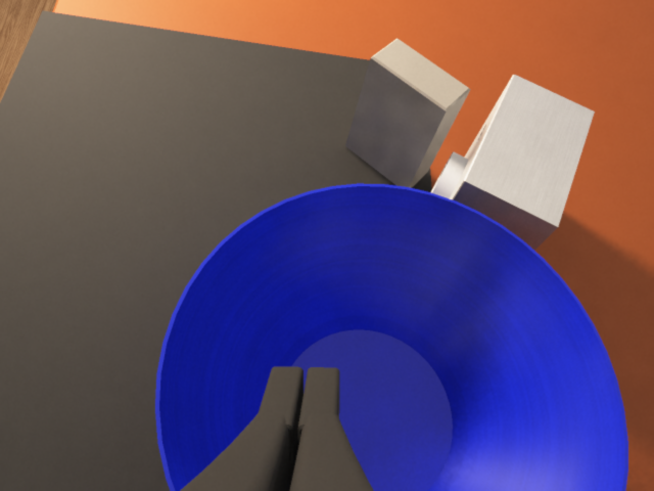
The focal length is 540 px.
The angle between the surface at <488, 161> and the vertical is 90 deg.
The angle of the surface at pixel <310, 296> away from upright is 40 deg.
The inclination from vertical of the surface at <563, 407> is 36 deg.
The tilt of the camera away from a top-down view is 31 deg.
